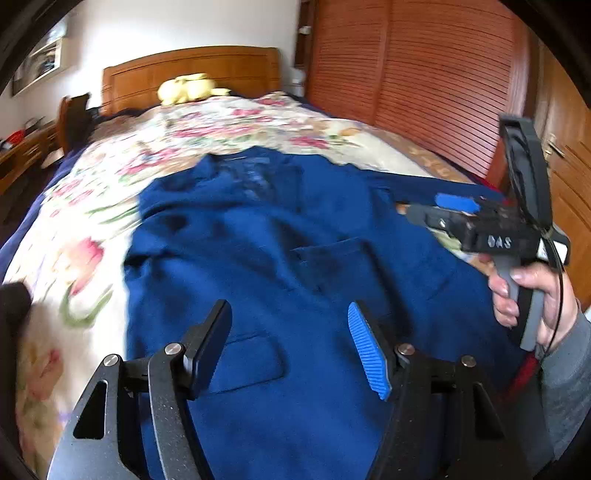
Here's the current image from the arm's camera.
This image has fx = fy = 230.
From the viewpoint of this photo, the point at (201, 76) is 109 centimeters away.
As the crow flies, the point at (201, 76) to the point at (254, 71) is 50 centimeters.
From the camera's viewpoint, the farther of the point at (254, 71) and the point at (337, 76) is the point at (254, 71).
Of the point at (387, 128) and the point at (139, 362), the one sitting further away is the point at (387, 128).
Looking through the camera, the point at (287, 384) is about 16 centimeters away.
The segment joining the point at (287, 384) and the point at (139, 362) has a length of 13 centimeters.
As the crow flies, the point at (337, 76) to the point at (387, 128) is 54 centimeters.
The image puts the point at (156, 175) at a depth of 46 centimeters.
